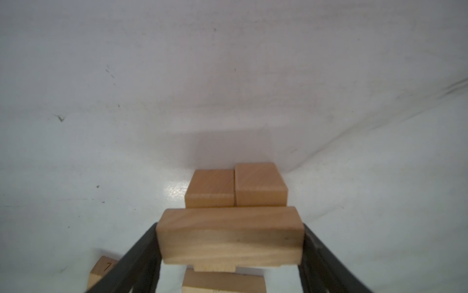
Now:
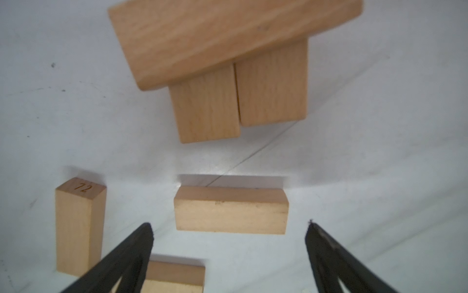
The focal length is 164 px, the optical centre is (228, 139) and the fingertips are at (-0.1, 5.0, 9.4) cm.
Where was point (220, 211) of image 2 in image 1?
out of view
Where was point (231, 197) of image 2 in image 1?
[225, 285]
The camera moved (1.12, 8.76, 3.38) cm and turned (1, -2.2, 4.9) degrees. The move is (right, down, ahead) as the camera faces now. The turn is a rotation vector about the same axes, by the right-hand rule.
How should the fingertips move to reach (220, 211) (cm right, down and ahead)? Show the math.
Same point in image 1: out of view, so can't triangulate
Estimated depth ≈ 10.8 cm
Right of the camera ≈ -0.5 cm
Down from the camera ≈ 4.4 cm
Offset = (right, down, depth) - fingertips = (-0.5, 4.4, 10.8) - (-0.1, 5.0, 9.4) = (-0.4, -0.6, 1.4) cm
Between the fingers? maybe
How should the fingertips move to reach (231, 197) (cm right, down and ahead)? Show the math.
Same point in image 1: (225, 285)
Lens distortion: small, but non-square pixels can throw off triangulation
Estimated depth ≈ 11.0 cm
Right of the camera ≈ 0.2 cm
Down from the camera ≈ 3.7 cm
Offset = (right, down, depth) - fingertips = (0.2, 3.7, 11.0) - (-0.1, 5.0, 9.4) = (0.3, -1.3, 1.6) cm
Between the fingers? no
